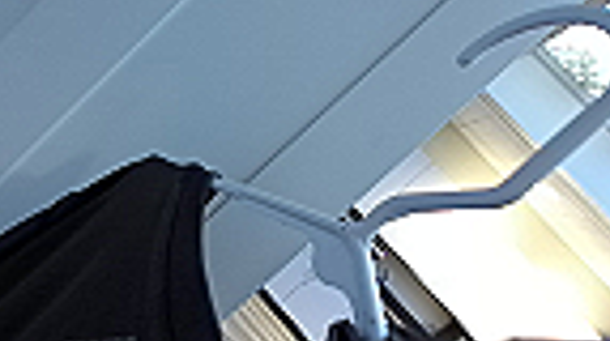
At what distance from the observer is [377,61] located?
1.337 ft

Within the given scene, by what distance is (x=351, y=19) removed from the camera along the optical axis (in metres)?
0.39

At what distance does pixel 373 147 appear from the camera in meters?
0.44

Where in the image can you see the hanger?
(526, 176)

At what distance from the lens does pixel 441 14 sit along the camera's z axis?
39.5 cm

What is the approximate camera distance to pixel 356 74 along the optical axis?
0.41 m

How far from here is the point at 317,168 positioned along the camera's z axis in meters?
0.44

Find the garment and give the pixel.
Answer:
[74,270]

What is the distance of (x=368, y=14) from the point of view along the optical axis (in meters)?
0.39

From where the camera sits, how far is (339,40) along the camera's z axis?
0.40m

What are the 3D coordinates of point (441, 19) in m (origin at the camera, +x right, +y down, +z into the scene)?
(0.139, -0.155, 0.397)
